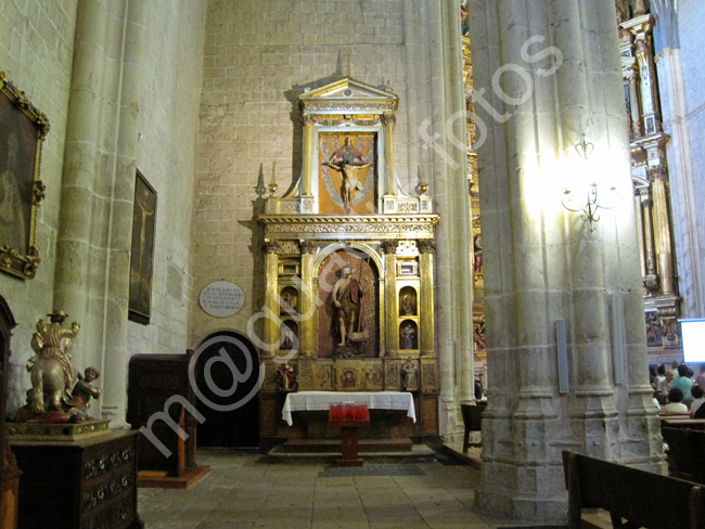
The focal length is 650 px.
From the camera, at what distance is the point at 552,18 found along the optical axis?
242 inches

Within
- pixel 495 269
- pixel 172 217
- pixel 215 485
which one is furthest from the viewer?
pixel 172 217

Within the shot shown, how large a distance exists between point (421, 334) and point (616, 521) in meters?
7.72

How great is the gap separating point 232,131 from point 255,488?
7.43 meters

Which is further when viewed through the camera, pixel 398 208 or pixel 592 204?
pixel 398 208

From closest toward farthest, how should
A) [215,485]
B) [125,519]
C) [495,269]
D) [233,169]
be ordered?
1. [125,519]
2. [495,269]
3. [215,485]
4. [233,169]

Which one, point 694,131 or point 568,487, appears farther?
point 694,131

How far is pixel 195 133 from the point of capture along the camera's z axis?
40.4 feet

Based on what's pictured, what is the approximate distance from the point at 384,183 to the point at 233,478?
614 cm

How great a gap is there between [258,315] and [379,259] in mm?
2406

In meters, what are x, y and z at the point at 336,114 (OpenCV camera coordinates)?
(-0.29, -2.81, 12.14)

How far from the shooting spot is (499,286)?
20.0 ft

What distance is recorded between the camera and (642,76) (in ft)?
55.0

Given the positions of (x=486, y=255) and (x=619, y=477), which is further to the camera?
(x=486, y=255)

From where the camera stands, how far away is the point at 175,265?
1052cm

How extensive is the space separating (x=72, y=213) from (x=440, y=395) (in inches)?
281

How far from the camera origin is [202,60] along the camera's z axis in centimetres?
1270

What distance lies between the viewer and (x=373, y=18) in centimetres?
1308

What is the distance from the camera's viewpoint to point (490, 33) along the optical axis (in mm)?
6453

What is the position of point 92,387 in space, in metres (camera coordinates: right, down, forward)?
(-2.05, 0.97, 5.11)

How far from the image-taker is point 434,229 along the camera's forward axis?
11.7m

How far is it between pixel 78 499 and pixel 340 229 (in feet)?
25.7

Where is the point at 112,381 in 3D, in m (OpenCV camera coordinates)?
(-2.32, 1.13, 6.27)
